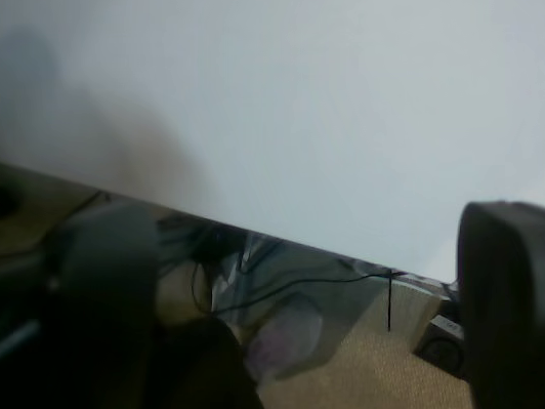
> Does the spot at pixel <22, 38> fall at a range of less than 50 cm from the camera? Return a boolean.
true
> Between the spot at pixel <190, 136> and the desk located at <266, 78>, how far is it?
~4.4 cm
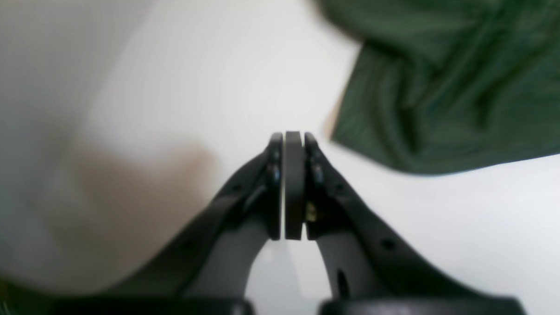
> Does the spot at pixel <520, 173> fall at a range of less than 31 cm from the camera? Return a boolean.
true
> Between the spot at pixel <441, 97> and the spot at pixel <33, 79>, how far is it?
~42.7 cm
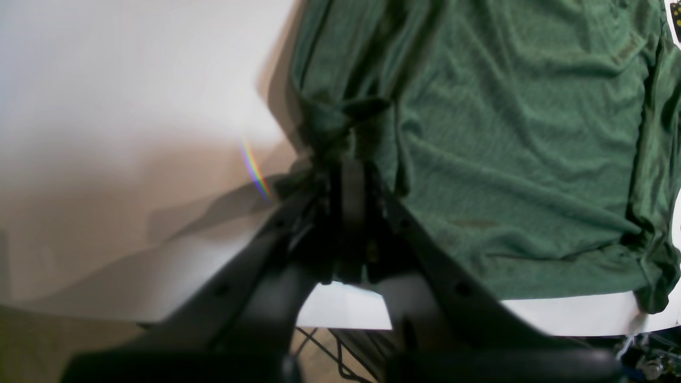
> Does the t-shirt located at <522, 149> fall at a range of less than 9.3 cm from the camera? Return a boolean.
false
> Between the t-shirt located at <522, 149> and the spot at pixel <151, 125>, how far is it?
~21.8 cm
